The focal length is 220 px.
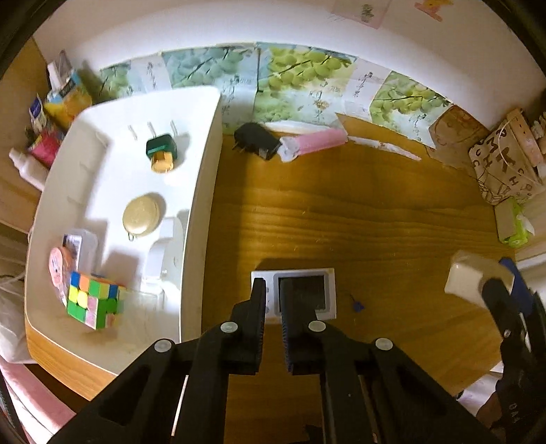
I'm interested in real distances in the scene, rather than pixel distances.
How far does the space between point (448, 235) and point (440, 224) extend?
0.03 metres

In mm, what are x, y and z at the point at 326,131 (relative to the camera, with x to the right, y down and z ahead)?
(75, -130, 282)

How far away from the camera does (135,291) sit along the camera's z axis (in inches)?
8.44

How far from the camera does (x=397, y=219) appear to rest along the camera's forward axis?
275 mm

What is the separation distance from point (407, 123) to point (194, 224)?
1.407 ft

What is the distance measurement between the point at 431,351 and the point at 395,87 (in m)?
0.43

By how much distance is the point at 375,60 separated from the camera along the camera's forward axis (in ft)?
0.77

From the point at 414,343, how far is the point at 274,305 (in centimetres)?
21.6

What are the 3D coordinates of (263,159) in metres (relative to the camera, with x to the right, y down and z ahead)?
(-0.012, -0.085, 0.283)

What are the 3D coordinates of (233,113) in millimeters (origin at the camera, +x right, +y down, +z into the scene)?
(-61, -171, 305)

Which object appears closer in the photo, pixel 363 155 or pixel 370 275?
pixel 370 275

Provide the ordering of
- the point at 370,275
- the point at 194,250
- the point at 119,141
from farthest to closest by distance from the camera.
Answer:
the point at 119,141, the point at 370,275, the point at 194,250

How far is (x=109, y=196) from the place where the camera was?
9.76 inches

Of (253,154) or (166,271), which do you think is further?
(253,154)

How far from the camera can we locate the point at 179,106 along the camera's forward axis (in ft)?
0.76

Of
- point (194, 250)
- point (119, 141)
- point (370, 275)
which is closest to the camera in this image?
point (194, 250)

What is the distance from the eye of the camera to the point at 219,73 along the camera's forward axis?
0.946ft

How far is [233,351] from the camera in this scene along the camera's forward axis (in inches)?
2.64

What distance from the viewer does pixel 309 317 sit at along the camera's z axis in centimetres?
8.5

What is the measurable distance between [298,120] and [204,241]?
0.23 metres

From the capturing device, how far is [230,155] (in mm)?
281

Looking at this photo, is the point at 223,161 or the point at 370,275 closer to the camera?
the point at 370,275
